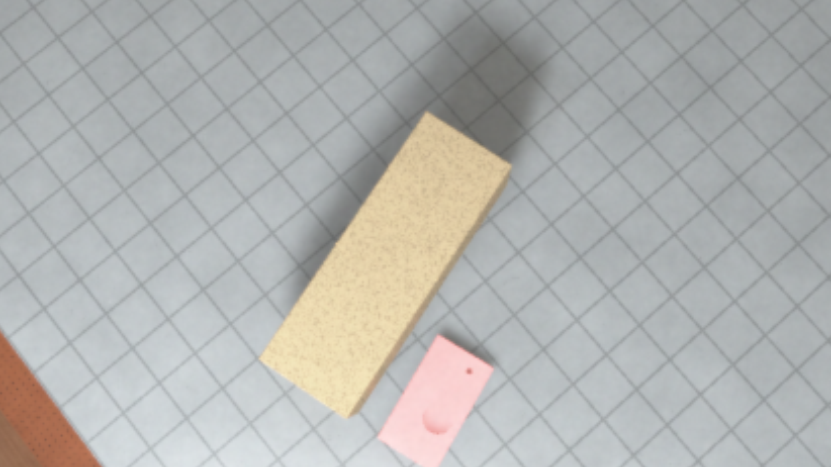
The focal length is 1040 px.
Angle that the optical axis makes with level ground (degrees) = 83
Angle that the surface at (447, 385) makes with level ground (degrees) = 0
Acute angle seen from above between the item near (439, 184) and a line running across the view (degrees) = 56
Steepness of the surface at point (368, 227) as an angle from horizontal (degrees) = 0
